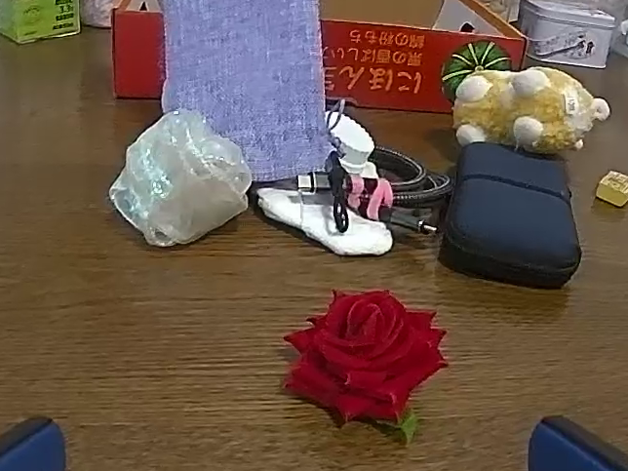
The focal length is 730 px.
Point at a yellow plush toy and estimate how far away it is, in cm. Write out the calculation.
Position in the image: (537, 111)
Edge pixels: (527, 150), (536, 66)
Apparent span = √((536 - 527)² + (150 - 66)²) = 84 px
Real span ≈ 5.2 cm
Depth = focal length × real span / apparent span = 730 × 5.2 / 84 = 45.2 cm
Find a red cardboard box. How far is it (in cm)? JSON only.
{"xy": [402, 45], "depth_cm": 53.9}
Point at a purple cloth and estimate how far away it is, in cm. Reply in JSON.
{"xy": [245, 50], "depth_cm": 40.4}
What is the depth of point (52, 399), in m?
0.263
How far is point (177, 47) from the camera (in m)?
0.418
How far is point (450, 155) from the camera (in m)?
0.501
